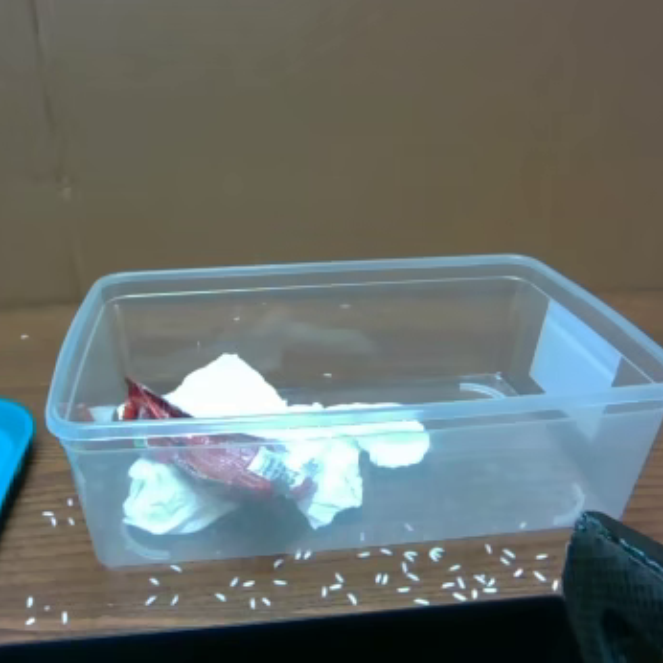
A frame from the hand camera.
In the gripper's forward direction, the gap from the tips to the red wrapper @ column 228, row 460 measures 0.17 m.
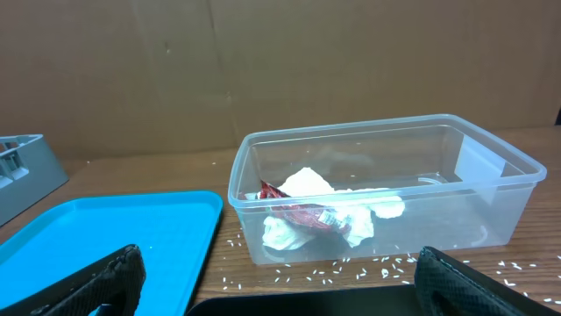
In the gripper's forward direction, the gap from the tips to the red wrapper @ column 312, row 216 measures 0.17 m.
